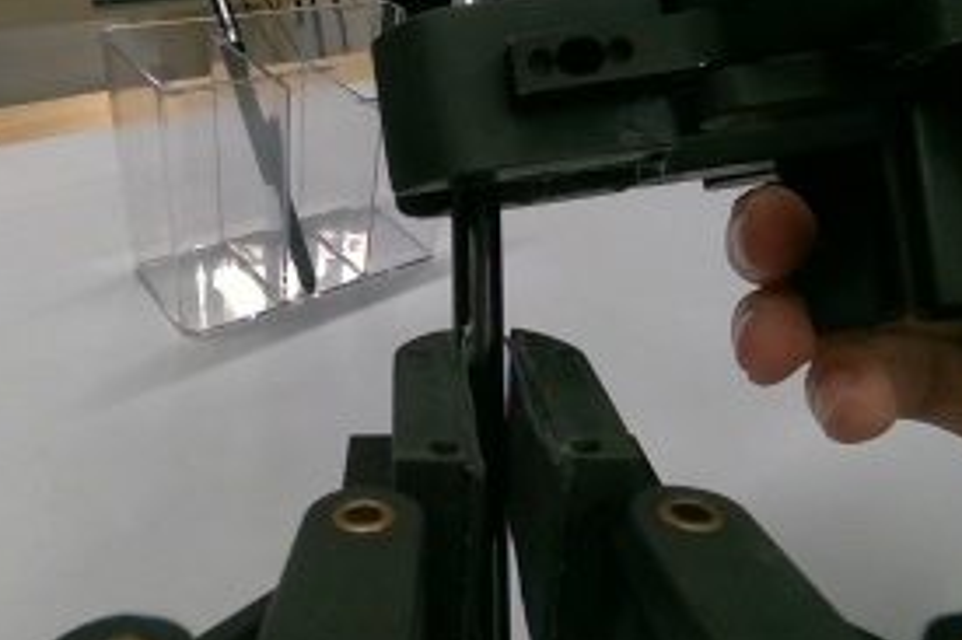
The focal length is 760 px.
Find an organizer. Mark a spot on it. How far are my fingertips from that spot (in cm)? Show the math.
Where the fingertips would meet: pixel (470, 403), depth ≈ 11.4 cm
Organizer: pixel (250, 124), depth ≈ 25.8 cm
Forward = object depth - fingertip depth = 25.8 - 11.4 = 14.4 cm
Right of the fingertips ≈ -6.3 cm
Down from the fingertips ≈ -8.5 cm
Distance = sqrt(forward^2 + right^2 + down^2) = sqrt(14.4^2 + (-6.3)^2 + (-8.5)^2) = 17.9 cm
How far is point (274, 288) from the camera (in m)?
0.311
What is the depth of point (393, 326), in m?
0.322
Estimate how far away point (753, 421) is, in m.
0.303
